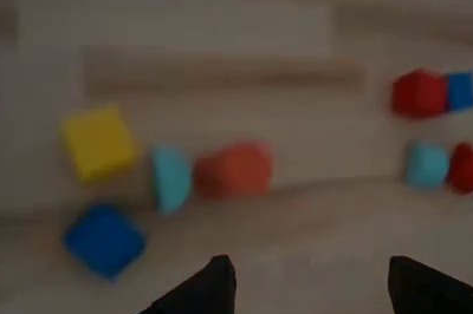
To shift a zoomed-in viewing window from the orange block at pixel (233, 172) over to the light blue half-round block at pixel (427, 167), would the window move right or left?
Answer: right
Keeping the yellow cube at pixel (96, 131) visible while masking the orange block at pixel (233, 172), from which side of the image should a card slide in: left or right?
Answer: right
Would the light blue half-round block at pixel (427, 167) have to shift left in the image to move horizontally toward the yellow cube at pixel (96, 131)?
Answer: yes
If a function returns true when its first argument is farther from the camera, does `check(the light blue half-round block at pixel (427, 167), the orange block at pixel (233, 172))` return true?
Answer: yes
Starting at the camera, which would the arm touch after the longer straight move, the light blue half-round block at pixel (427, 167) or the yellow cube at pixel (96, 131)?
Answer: the light blue half-round block
